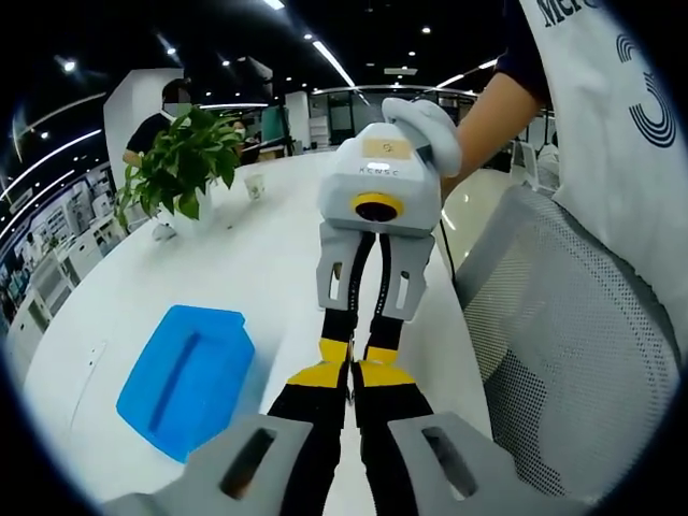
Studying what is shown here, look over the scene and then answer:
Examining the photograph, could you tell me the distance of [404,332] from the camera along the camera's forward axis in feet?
0.792

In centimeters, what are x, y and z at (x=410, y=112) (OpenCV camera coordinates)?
(3.5, -8.3, 10.5)

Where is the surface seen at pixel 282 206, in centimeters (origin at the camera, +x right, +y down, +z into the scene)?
(-18.6, -14.8, 61.0)

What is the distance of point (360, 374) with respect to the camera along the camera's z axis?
0.096m

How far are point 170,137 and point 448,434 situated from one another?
0.687 m

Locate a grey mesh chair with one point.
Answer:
[559, 356]

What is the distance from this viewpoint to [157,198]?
361mm

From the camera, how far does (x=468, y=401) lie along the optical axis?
0.160 m

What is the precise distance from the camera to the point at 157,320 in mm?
269

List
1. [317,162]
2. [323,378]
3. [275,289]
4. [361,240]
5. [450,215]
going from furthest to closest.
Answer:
[450,215]
[317,162]
[275,289]
[361,240]
[323,378]

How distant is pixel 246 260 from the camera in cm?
39.6

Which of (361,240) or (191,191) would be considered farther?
(191,191)

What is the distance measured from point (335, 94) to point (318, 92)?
47.1 cm

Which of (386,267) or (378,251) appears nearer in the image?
(386,267)

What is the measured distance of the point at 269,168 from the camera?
123.5 centimetres

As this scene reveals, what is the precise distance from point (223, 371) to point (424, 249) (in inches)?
7.88

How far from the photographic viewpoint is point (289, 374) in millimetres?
207

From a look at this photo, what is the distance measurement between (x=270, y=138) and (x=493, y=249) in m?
1.700
